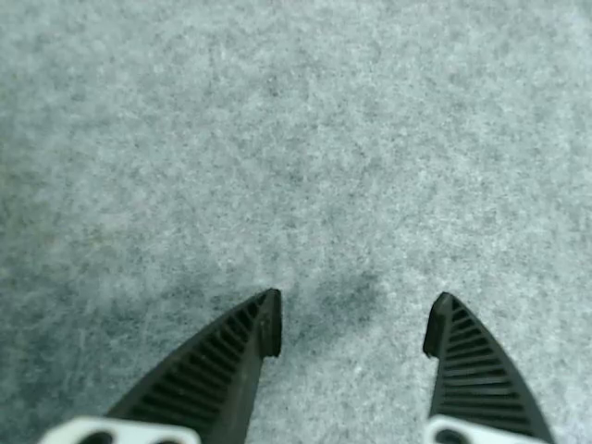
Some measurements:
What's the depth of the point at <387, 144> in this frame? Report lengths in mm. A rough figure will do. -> 159
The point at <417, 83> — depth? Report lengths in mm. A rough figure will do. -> 170
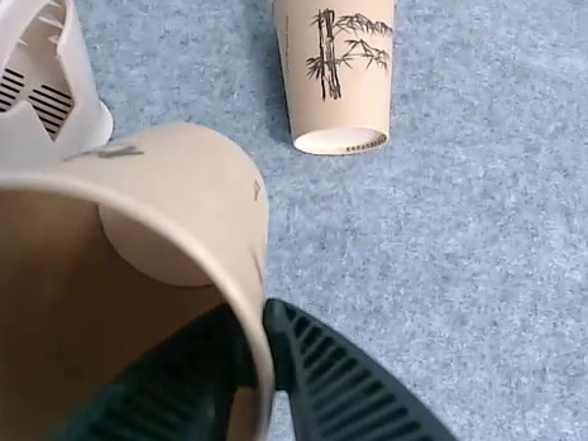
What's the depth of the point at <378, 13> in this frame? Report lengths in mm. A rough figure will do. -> 297
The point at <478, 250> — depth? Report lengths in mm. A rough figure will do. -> 342
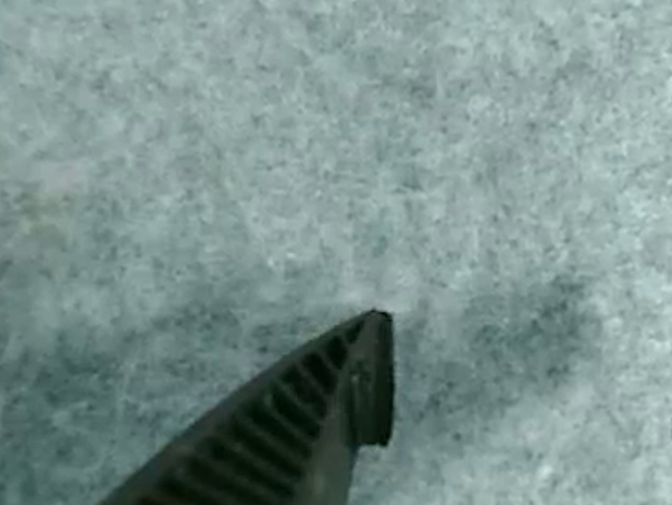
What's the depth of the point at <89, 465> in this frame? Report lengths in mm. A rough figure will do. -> 136
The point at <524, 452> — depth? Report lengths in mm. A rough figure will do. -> 139
